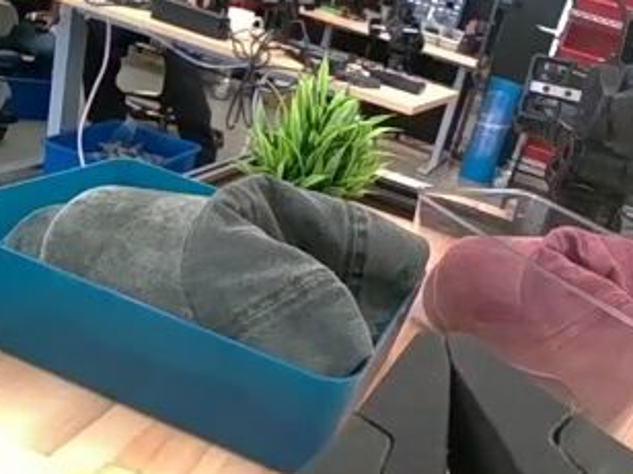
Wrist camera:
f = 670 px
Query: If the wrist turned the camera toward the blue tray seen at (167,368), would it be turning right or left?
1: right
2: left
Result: 2
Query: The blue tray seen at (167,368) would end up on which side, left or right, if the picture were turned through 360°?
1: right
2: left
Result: 2
